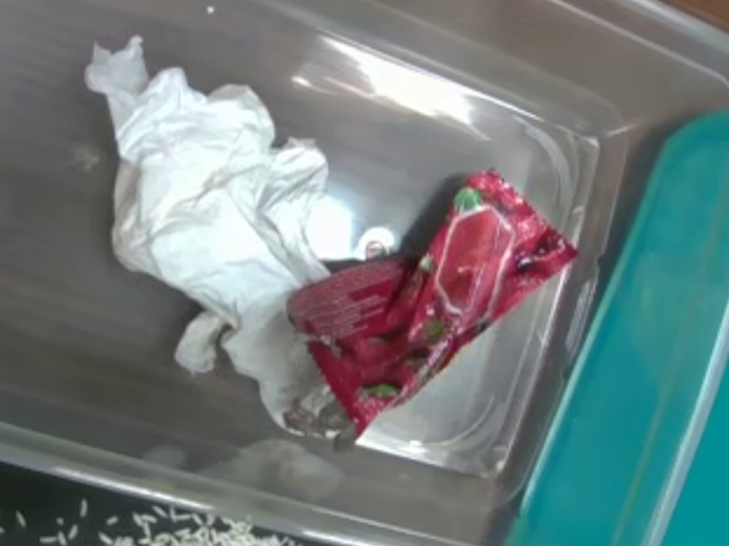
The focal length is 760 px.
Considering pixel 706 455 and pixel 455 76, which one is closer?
pixel 455 76

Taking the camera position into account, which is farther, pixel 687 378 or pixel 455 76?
pixel 455 76

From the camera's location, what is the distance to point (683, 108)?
279mm

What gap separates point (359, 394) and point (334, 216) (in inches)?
3.59

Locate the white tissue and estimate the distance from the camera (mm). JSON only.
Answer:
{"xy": [205, 207], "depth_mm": 262}

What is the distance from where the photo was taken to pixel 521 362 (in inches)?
13.23

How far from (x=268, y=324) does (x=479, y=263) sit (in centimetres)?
9.0

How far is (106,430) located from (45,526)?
0.154 feet

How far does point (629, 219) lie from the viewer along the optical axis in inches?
13.26

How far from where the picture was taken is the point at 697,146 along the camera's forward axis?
32.8cm

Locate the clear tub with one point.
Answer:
(648, 462)

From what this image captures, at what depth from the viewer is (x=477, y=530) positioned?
32.8 centimetres

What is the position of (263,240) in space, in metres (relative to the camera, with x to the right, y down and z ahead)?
(-0.035, -0.011, 0.267)

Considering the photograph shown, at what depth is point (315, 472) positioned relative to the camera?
305 millimetres

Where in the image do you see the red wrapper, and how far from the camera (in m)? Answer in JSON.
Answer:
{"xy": [425, 301], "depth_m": 0.291}

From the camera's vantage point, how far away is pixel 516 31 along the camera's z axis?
291mm

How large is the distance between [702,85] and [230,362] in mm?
195

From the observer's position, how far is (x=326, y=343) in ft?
0.85

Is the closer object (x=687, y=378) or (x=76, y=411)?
(x=687, y=378)

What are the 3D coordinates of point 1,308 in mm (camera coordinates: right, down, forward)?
(-141, 14, 295)
